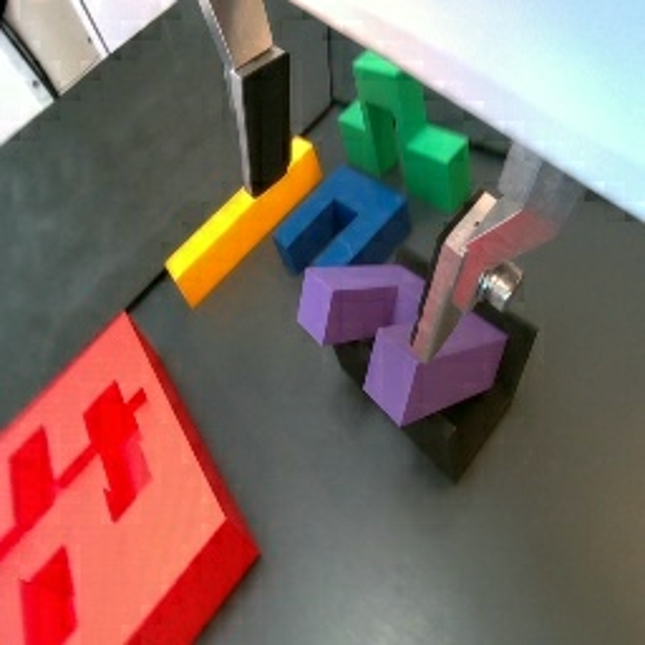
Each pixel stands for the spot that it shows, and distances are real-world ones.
What is the Euclidean distance between the point at 374,23 and the point at 177,419? A rough figure will do. Write numbers in words.
Twenty-seven centimetres
What is the Euclidean distance between the point at 16,396 and the point at 200,359? A rough figure will do. Write numbers in words.
Twenty-four centimetres
What is the Euclidean distance between the point at 522,535 and the point at 84,134? A rough figure will do. Write numbers in words.
Fifty-five centimetres
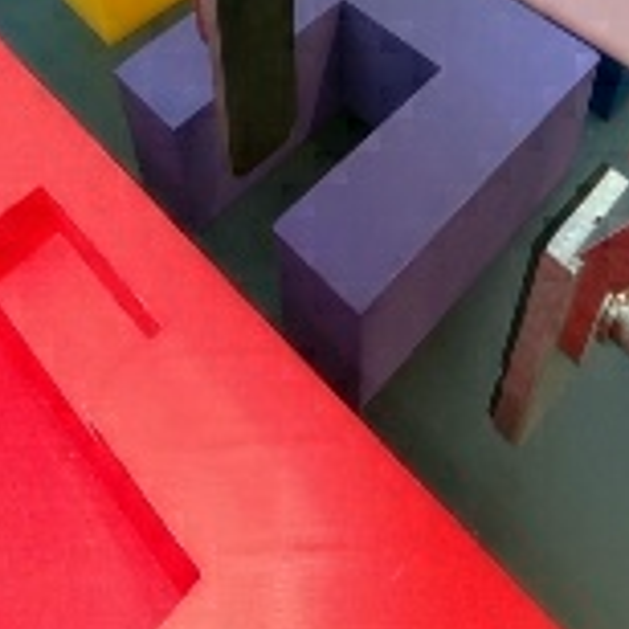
What is the Euclidean distance between the point at 312,622 and the point at 328,369? A rough figure will do. Write numbers in words.
Eight centimetres
What is the Euclidean distance between the point at 149,157 and the point at 38,120? A rough figure will do. Write numbers in words.
Six centimetres
What is the Euclidean distance between the point at 259,149 and the point at 373,279? A rough figure will do. Write numbers in words.
Five centimetres
